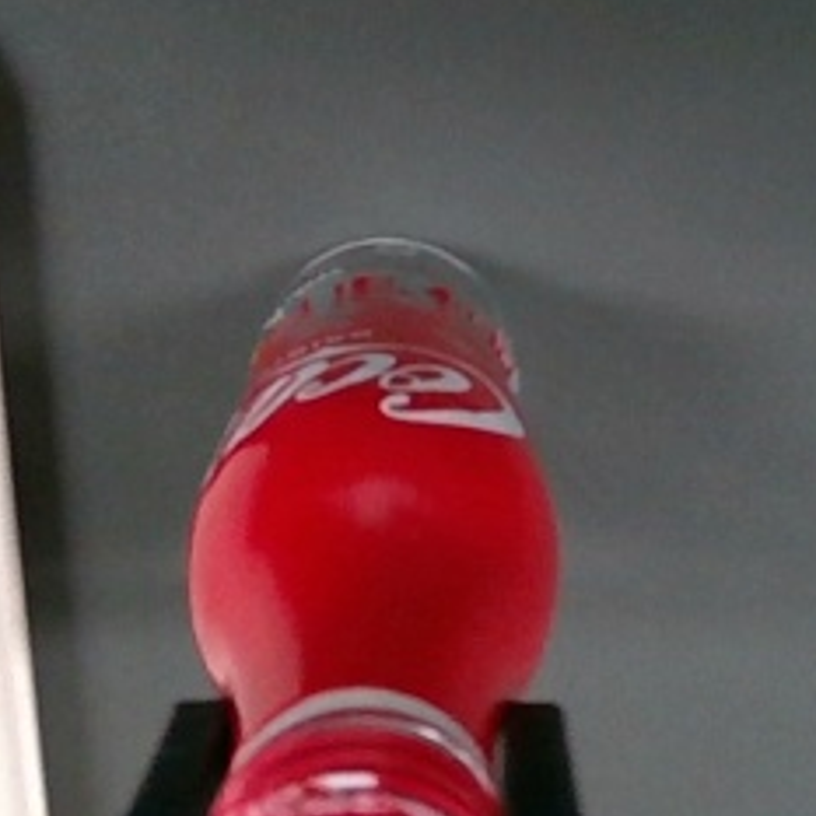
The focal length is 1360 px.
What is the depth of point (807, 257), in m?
0.279
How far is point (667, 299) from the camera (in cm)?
28.0
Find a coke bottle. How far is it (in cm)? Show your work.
Pixel: (365, 544)
Edge pixels: (204, 663), (537, 663)
Span in the image = 537 - 204 = 333 px
True span: about 4.0 cm
Depth = focal length * true span / span in the image = 1360 * 4.0 / 333 = 16.3 cm
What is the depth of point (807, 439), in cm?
28.9
